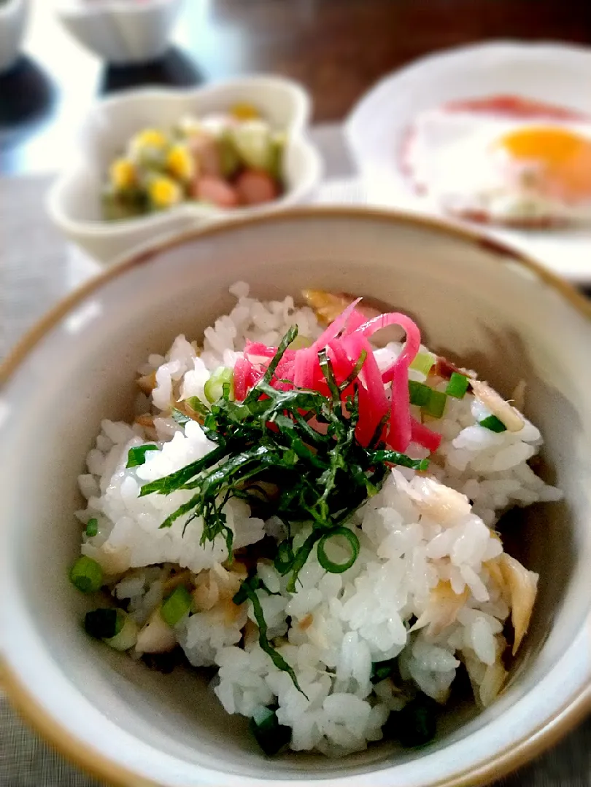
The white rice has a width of 92 mm.
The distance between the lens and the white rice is 201 mm.
